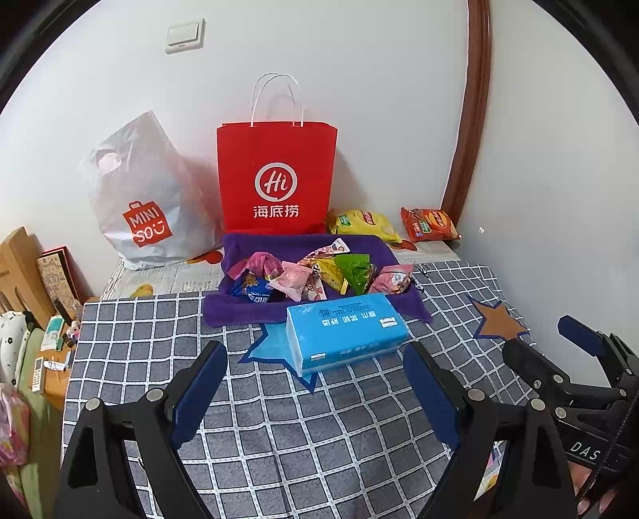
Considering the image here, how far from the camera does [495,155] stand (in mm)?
512

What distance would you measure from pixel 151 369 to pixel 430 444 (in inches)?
15.87

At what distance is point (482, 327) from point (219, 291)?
0.502m

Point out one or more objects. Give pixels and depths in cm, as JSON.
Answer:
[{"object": "purple cloth", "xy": [248, 311], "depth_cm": 36.2}, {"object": "yellow chip bag", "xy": [362, 224], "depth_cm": 59.6}, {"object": "white MINISO plastic bag", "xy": [148, 196], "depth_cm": 35.3}, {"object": "red paper bag", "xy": [276, 176], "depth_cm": 45.3}, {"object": "blue tissue pack", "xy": [346, 331], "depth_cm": 31.3}, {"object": "orange chip bag", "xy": [429, 224], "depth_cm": 65.8}]

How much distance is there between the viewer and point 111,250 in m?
0.529

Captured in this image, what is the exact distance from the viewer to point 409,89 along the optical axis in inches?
18.88

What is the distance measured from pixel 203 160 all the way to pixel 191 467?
58.7cm

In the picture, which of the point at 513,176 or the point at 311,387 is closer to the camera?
the point at 311,387

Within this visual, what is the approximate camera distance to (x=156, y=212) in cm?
38.8

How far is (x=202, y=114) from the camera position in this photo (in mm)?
418

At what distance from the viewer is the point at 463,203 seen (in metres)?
0.690

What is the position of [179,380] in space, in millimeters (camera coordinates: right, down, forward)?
(-51, 39, 76)

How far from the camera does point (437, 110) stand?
1.740 ft

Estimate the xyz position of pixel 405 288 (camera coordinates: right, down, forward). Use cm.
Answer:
(15.5, 1.8, 39.9)

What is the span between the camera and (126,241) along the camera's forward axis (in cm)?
39.7

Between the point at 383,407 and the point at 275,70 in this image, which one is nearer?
the point at 383,407

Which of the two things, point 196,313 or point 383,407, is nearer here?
point 383,407

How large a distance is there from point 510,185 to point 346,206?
49.8 centimetres
